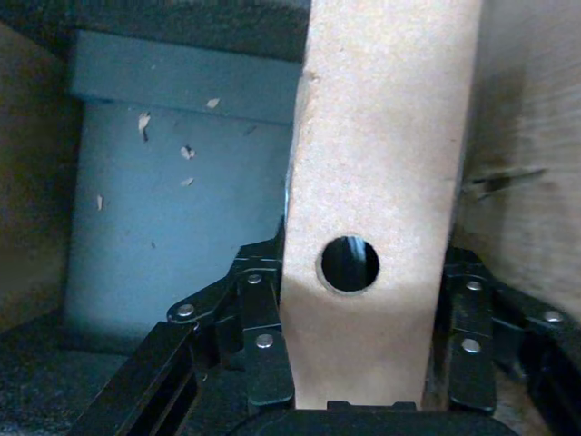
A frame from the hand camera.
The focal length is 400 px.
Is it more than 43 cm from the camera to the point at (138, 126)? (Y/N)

N

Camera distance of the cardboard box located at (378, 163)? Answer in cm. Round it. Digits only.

12

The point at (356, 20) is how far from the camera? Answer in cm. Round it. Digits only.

11

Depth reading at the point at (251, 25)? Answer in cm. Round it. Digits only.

21

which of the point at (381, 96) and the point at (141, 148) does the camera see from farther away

point at (141, 148)

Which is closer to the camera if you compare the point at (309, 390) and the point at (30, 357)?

point at (309, 390)

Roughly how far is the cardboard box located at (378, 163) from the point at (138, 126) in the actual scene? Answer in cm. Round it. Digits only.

21

